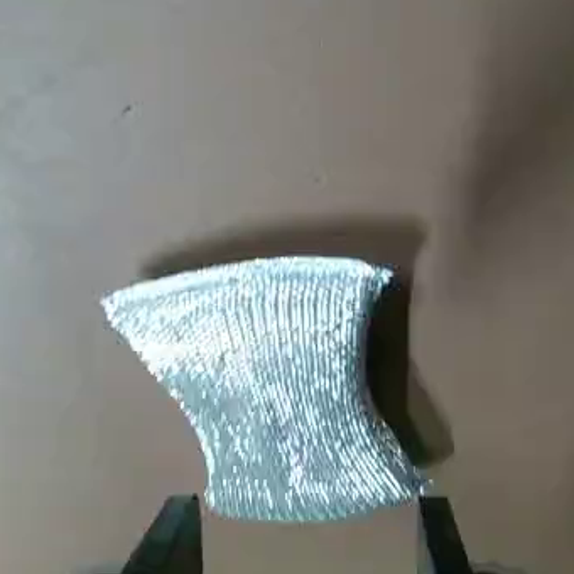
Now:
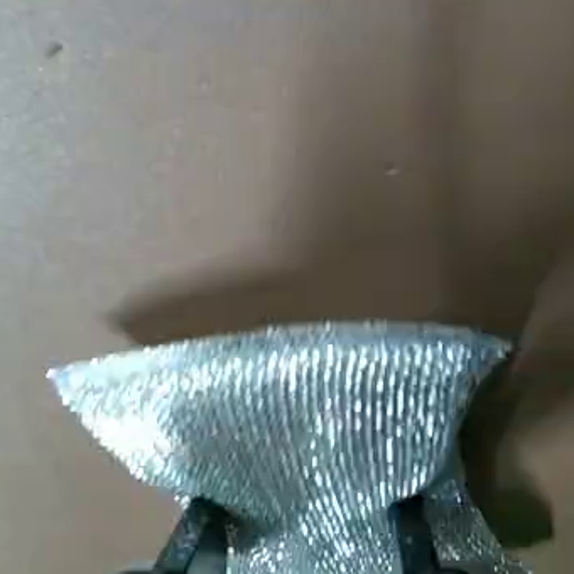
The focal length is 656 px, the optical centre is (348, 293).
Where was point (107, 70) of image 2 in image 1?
[155, 117]
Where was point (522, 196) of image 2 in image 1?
[400, 193]
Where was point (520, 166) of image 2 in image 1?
[396, 174]
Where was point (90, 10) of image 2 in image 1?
[148, 85]
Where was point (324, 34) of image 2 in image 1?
[278, 98]
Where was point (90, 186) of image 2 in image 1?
[139, 187]
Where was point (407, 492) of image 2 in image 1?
[338, 390]
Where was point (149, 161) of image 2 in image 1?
[176, 171]
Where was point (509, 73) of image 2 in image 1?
[383, 119]
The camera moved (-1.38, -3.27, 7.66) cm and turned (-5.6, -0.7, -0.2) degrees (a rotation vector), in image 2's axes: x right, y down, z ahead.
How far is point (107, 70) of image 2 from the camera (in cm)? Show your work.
Match in image 1: (155, 117)
Lens distortion: small
Corrected for the turn = (155, 117) rotated by (5.6, 0.7, 0.2) degrees = (158, 46)
Shift in x = 158 - 107 = 51 px
Pixels from centre = 158 - 348 = -190 px
Depth = (focal length * move right - pixels from centre * move ahead) / shift = (656 * (-1.38) - (-190) * 7.66) / 51 = (-905.28 - (-1455.4)) / 51 = 550.12 / 51 = 10.8 cm
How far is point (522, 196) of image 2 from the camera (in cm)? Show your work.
Match in image 1: (400, 193)
Lens distortion: small
Corrected for the turn = (400, 193) rotated by (5.6, 0.7, 0.2) degrees = (410, 126)
Shift in x = 410 - 522 = -112 px
Pixels from centre = 410 - 348 = 62 px
Depth = (focal length * move right - pixels from centre * move ahead) / shift = (656 * (-1.38) - 62 * 7.66) / (-112) = (-905.28 - 474.92) / (-112) = -1380.2 / (-112) = 12.3 cm
